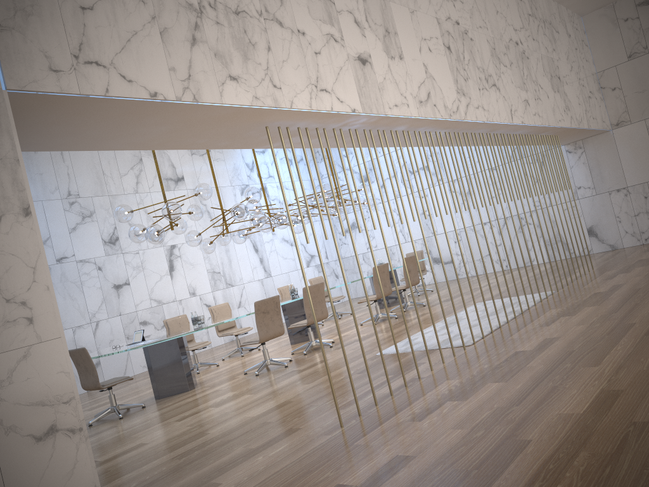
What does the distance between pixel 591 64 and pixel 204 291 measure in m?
9.77

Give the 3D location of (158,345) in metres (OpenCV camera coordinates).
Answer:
(-2.33, 1.43, 7.87)

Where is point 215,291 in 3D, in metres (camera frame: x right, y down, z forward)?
(-2.58, 1.13, 13.33)

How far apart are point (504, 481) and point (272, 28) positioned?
3509 mm

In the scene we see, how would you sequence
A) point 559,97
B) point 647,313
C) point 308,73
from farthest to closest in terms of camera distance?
1. point 559,97
2. point 647,313
3. point 308,73

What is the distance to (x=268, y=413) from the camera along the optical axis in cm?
546

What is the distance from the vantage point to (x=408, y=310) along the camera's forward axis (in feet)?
35.2

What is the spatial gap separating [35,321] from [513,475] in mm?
2469

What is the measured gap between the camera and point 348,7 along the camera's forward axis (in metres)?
5.23

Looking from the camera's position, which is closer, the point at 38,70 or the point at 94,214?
the point at 38,70

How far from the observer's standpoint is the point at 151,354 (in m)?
7.85

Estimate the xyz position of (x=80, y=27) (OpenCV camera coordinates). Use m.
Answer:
(-1.36, -1.20, 3.14)

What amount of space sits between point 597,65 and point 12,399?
497 inches

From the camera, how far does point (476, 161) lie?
13880mm

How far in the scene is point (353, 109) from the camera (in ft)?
16.2

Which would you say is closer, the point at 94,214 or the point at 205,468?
the point at 205,468

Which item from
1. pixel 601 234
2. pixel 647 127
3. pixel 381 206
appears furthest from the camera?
pixel 381 206

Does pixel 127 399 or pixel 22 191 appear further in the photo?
pixel 127 399

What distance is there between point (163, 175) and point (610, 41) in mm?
10068

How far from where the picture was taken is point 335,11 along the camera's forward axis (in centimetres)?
506

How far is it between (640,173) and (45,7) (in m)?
11.8

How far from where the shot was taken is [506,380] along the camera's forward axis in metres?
4.55

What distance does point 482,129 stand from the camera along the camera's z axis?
7617 millimetres
